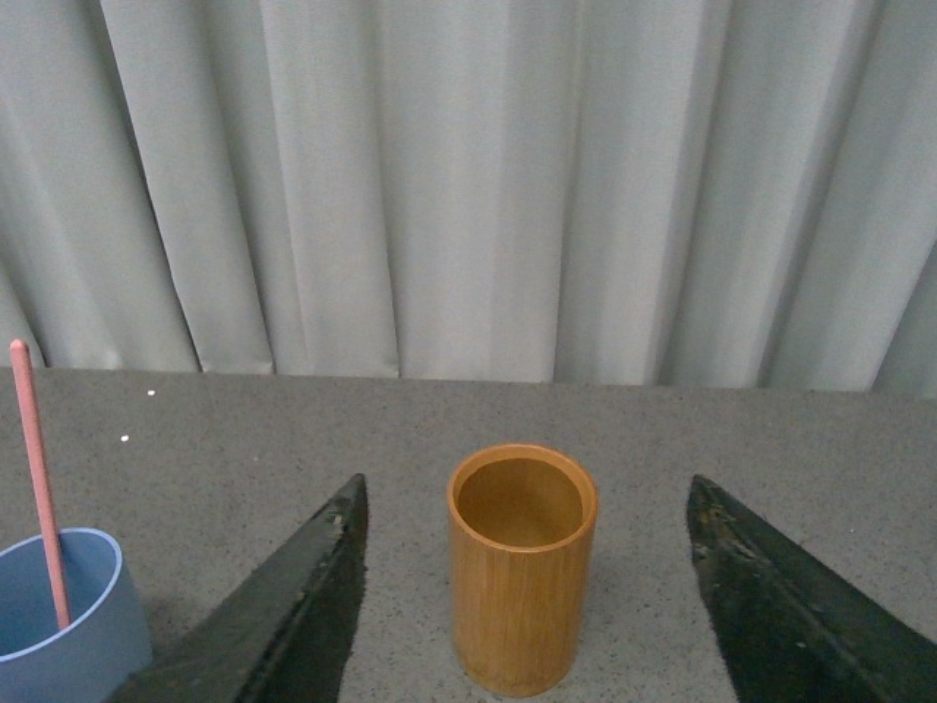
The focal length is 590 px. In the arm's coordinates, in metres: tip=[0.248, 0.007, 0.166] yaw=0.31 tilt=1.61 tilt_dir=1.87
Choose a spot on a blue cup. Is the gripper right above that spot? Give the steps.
Blue cup: pixel (76, 665)
Spot straight below the gripper: below the image
Gap right in the image ≈ -0.195 m
Gap up in the image ≈ 0.092 m
Image right, in the arm's axes = (cos(yaw), sin(yaw)) = (cos(0.31), sin(0.31)) = (0.952, 0.305)
Image up, in the arm's axes = (-sin(yaw), cos(yaw)) = (-0.305, 0.952)
Move = gap right × image right + gap up × image up = -0.195 × (0.952, 0.305) + 0.092 × (-0.305, 0.952) = (-0.214, 0.028) m
Goal = tip + move = (0.248, 0.007) + (-0.214, 0.028) = (0.034, 0.035) m
Length of the move = √((-0.214)² + 0.028²) = 0.216 m
Lined up (within 0.02 m)? 0.216 ≥ 0.02, so no
